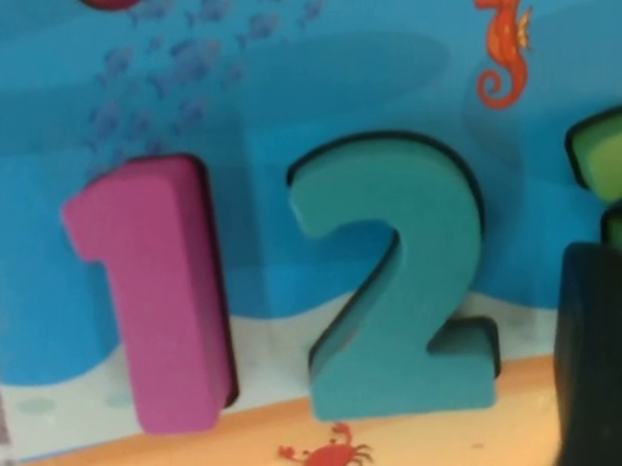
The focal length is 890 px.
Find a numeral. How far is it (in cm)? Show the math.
Pixel: (392, 356)
Edges: (379, 133), (409, 412)
Size in pixels = √((409 - 379)² + (412 - 133)²) = 281 px
Actual size ≈ 3.9 cm
Depth = focal length × actual size / size in pixels = 890 × 3.9 / 281 = 12.4 cm
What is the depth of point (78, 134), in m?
0.122
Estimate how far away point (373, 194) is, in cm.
11.7
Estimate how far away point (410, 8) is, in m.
0.118
